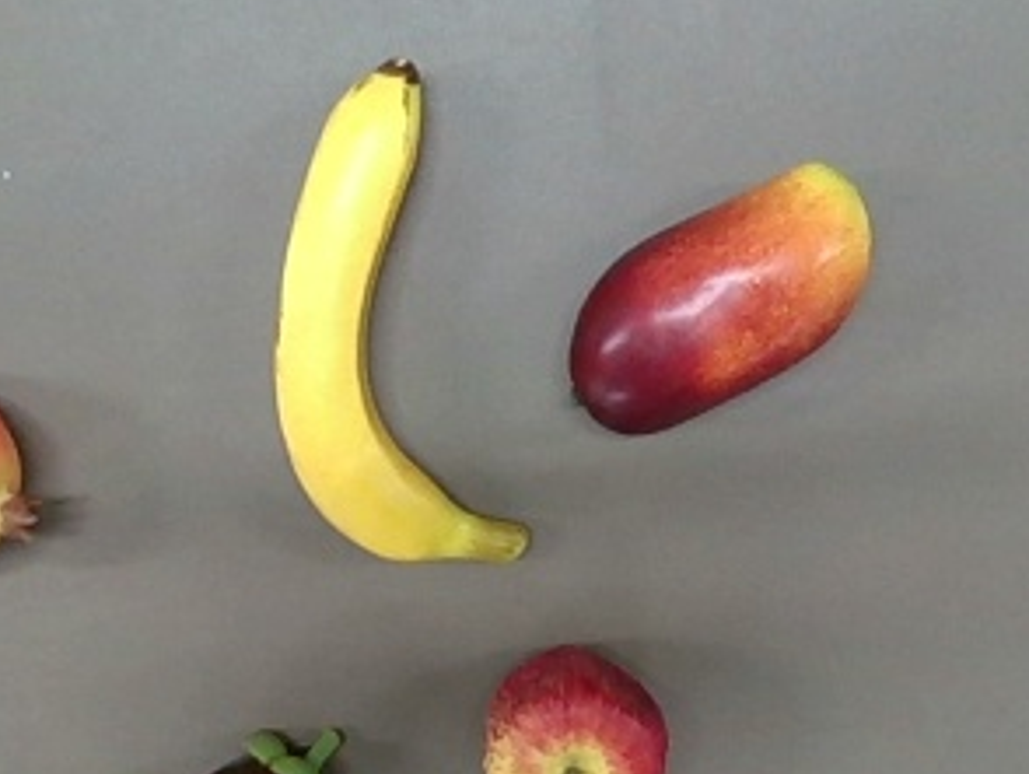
Knock the banana at column 362, row 478 into the apple at column 579, row 737: which way does the apple at column 579, row 737 go on camera, left or right?
=> right
Counting pixel rows from the top of the image, which of the banana at column 362, row 478 or the apple at column 579, row 737 has the higher row index?
=> the apple
To switch this shot from landscape to portrait, suppose you rotate it a quarter turn to the left, counterclockwise. Would the oblong red-yellow mango-like fruit at column 726, row 299 then sit below or above the banana at column 362, row 478?
=> above
